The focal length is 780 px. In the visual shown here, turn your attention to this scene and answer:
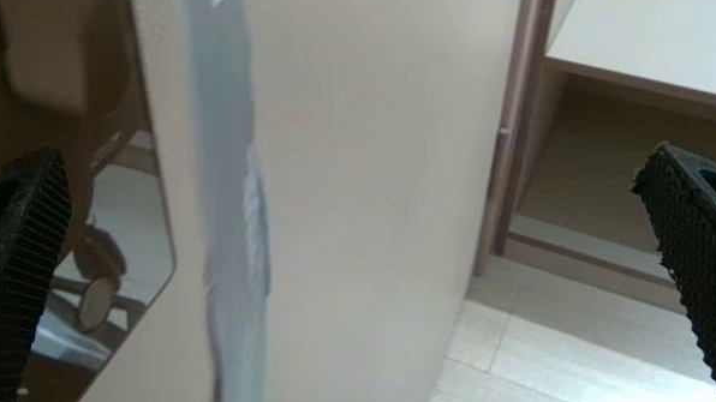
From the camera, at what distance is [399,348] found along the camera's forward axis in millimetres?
795

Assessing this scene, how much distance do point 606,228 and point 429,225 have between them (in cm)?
66.4

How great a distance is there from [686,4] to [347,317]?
0.964m

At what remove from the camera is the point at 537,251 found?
1.331 meters

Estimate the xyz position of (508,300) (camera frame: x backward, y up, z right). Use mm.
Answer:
(-1283, -160, 237)

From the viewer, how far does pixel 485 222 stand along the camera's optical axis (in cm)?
124.0

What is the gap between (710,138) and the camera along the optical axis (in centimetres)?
135.3

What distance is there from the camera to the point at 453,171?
2.835ft

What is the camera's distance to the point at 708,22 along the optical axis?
4.055ft

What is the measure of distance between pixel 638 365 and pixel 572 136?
17.95 inches

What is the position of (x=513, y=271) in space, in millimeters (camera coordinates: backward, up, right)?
(-1330, -118, 254)

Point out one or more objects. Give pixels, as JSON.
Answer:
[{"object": "handle", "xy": [43, 13]}, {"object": "sign", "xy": [228, 153]}]

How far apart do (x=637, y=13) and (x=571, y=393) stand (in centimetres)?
58.3

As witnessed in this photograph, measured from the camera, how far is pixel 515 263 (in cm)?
134.3

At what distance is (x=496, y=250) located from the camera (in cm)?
135.3
